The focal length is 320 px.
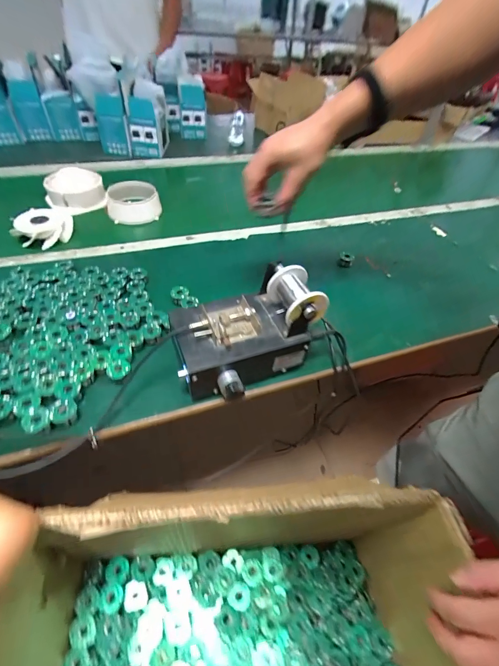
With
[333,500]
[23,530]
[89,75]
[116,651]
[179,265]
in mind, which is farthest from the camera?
[89,75]

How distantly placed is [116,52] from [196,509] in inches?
60.66

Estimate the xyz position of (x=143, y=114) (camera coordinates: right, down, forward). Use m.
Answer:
(-0.301, -0.618, 0.916)

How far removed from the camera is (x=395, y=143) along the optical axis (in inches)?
51.63

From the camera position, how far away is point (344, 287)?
0.705 meters

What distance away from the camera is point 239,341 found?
45.0 centimetres

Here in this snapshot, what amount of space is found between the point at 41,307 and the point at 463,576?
0.648 m

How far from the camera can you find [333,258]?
0.730 metres

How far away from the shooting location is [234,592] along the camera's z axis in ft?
1.507

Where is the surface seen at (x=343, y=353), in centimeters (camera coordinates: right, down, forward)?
(15.4, 3.4, 53.2)

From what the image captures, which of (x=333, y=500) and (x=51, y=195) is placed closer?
(x=333, y=500)

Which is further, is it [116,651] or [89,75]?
[89,75]

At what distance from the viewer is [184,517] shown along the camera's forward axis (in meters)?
0.332

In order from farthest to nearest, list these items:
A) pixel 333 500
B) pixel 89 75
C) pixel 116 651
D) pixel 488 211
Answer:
1. pixel 488 211
2. pixel 89 75
3. pixel 116 651
4. pixel 333 500

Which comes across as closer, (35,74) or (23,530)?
(23,530)

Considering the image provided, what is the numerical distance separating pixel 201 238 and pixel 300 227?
0.253 meters

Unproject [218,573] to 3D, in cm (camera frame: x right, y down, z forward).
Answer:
(-4.6, 35.7, 48.0)

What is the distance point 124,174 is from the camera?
1018mm

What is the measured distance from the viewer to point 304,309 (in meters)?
0.428

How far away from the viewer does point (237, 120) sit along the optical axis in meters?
1.260

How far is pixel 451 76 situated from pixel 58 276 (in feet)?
2.146

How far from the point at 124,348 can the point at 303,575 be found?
0.443 metres

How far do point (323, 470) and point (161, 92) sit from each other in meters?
1.386
